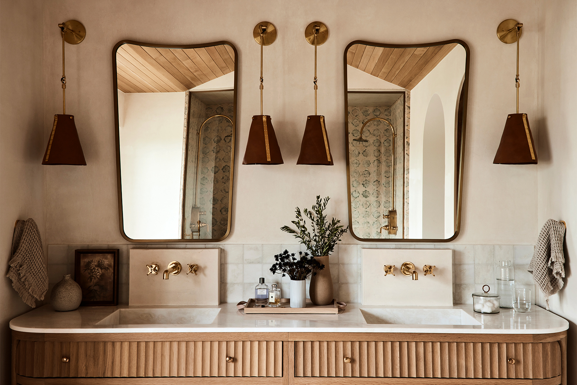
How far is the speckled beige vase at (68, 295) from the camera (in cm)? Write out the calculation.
Edges: (66, 274), (66, 311)
True size ≈ 16.7 cm
Size in the image = 311 - 274 = 37 px
Focal length ≈ 400 px
Distance = focal length × true size / size in the image = 400 × 16.7 / 37 = 180.5 cm
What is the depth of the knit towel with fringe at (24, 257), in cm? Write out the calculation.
Edges: (18, 222), (33, 307)
True size ≈ 37.9 cm
Size in the image = √((33 - 18)² + (307 - 222)²) = 86 px
Distance = focal length × true size / size in the image = 400 × 37.9 / 86 = 176.3 cm
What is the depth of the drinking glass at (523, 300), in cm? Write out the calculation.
Edges: (522, 288), (522, 312)
True size ≈ 10.9 cm
Size in the image = 312 - 288 = 24 px
Distance = focal length × true size / size in the image = 400 × 10.9 / 24 = 181.7 cm
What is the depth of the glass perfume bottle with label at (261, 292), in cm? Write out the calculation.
Edges: (261, 277), (261, 304)
True size ≈ 12.7 cm
Size in the image = 304 - 277 = 27 px
Distance = focal length × true size / size in the image = 400 × 12.7 / 27 = 188.1 cm
